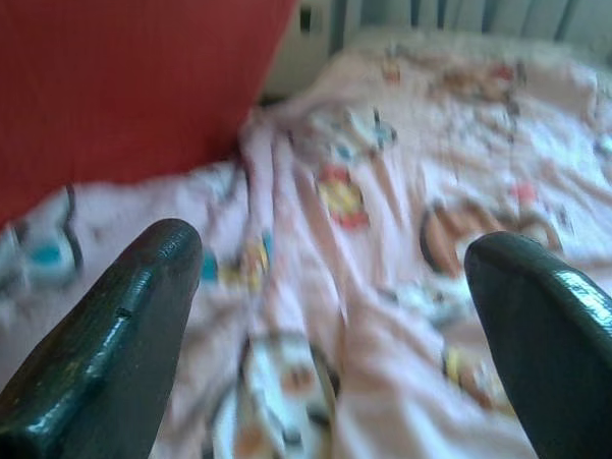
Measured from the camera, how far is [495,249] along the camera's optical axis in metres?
0.089

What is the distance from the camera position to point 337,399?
0.351 metres

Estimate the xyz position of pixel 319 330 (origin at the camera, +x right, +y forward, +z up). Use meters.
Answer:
(0.013, 0.422, -0.103)

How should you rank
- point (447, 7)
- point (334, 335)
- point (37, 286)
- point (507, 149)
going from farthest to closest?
point (447, 7), point (507, 149), point (334, 335), point (37, 286)

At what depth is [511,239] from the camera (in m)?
0.089

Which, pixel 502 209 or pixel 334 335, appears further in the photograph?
pixel 502 209

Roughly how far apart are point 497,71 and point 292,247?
789mm

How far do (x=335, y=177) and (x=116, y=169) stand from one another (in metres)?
0.305

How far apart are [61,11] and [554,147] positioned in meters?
0.769

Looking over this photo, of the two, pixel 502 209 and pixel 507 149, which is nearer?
pixel 502 209

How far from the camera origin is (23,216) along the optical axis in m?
0.370

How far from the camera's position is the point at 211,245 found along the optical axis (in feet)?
1.383

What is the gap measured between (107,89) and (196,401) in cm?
29.0

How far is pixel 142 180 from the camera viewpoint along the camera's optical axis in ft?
1.713

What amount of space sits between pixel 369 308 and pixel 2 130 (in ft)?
1.093

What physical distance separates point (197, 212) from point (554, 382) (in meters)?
0.431

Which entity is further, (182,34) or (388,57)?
(388,57)

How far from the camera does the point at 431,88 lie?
0.913 m

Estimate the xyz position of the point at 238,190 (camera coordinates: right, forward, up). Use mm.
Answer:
(-88, 533, 51)

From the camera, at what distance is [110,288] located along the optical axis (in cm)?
6.8

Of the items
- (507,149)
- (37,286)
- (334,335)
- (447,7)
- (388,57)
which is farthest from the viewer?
(447,7)

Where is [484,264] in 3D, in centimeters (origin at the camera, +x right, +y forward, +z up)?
(4.1, 9.4, -0.8)

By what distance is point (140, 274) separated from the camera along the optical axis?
7.2 centimetres
